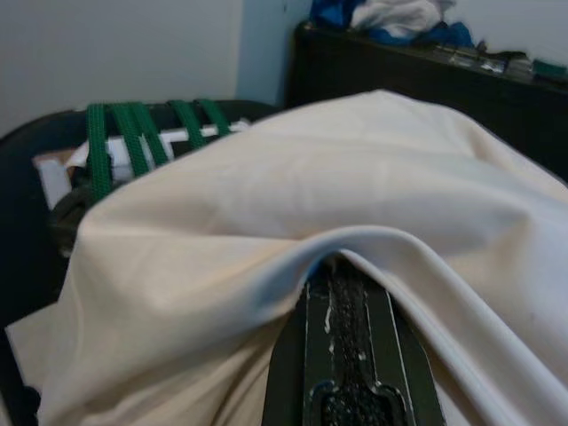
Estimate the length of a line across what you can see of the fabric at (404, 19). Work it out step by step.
True span ≈ 15.1 cm
Endpoints: (351, 19), (443, 19)
Span in the image = 443 - 351 = 92 px
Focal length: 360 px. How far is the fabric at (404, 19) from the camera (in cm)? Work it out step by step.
Depth = focal length * true span / span in the image = 360 * 15.1 / 92 = 59.1 cm
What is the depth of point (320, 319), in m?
0.075
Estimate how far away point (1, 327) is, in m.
0.353
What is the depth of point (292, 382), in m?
0.065
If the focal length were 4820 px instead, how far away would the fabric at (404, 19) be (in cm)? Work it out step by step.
Depth = focal length * true span / span in the image = 4820 * 15.1 / 92 = 791.1 cm
